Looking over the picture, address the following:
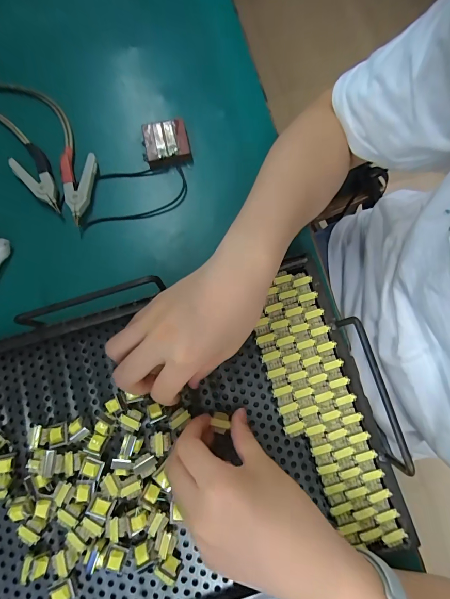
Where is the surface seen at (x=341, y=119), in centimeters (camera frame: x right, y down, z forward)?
(11.3, -17.5, 30.0)

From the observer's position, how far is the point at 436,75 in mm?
213

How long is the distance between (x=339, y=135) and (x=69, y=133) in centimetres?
29.8

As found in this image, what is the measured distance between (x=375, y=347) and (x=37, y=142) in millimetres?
481

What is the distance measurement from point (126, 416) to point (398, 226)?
0.40 metres

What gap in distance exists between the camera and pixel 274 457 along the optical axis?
0.29 metres

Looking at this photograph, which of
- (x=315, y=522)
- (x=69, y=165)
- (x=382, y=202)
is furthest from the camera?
(x=382, y=202)

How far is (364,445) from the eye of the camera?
27.5cm

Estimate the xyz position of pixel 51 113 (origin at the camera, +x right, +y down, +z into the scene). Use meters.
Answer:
(-0.202, -0.217, 0.361)

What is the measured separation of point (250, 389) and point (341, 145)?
260mm

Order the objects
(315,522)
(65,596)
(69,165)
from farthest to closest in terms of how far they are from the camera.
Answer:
(69,165) → (65,596) → (315,522)

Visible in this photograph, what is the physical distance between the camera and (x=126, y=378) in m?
0.23

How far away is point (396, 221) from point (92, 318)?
1.296 ft

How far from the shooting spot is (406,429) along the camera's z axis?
0.41m

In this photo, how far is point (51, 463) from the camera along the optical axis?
0.25 m

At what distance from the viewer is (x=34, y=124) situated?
35.5 centimetres

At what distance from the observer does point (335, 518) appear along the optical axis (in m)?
0.27

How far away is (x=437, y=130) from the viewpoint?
234 mm

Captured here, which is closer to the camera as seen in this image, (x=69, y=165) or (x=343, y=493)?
(x=343, y=493)

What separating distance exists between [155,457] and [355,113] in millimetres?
359

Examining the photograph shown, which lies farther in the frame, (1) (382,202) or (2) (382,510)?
(1) (382,202)

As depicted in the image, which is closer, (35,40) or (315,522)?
(315,522)

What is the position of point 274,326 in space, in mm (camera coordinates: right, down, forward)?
(47, 25, 295)
